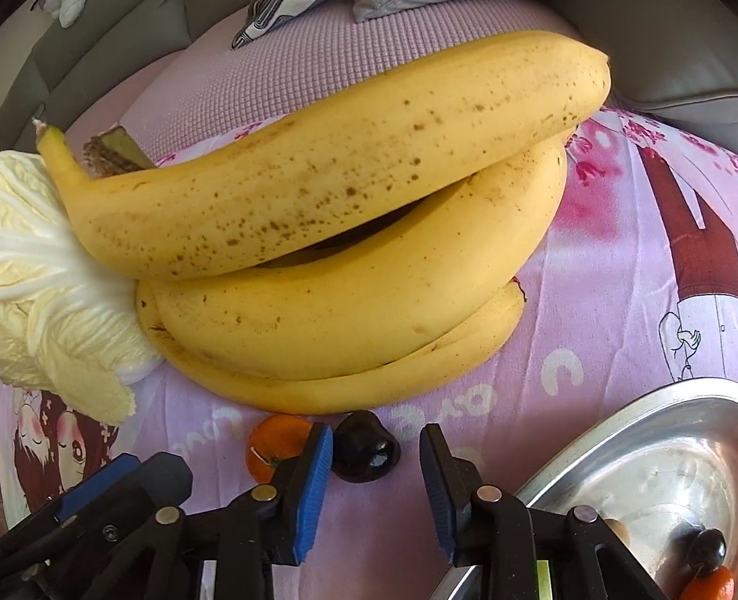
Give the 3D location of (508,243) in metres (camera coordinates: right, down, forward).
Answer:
(0.041, -0.018, 0.090)

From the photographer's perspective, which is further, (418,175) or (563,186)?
(563,186)

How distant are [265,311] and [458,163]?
6.8 centimetres

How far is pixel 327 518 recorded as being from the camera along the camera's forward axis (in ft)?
0.404

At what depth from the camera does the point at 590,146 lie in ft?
0.521

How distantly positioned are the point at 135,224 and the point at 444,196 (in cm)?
8.9

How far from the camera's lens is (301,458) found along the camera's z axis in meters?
0.090

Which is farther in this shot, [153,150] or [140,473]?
[153,150]

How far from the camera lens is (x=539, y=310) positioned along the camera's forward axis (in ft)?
0.441

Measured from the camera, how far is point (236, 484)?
13.6cm

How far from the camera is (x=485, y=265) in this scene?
90 mm

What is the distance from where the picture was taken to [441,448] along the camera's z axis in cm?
9.4

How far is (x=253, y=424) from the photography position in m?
0.145

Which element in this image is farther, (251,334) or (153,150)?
(153,150)

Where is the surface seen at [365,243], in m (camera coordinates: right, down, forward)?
(-0.001, -0.017, 0.099)

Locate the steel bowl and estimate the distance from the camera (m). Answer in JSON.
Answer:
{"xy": [632, 439], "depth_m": 0.090}

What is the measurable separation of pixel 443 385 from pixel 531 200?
3.32 inches

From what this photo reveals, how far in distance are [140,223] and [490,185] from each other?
0.326 feet
